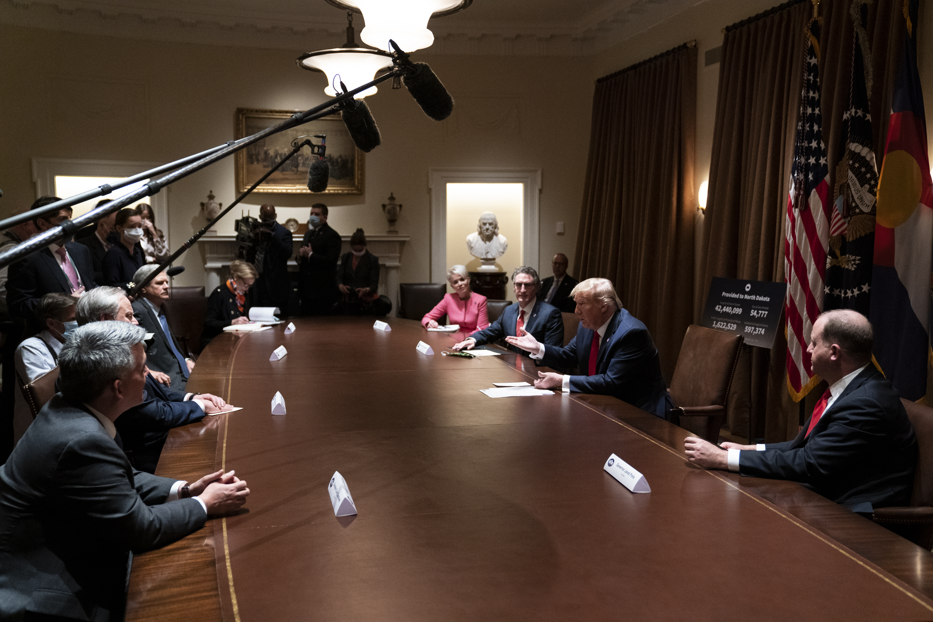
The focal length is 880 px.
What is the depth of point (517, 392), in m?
4.580
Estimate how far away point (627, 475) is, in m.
2.892
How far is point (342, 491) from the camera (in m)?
2.807
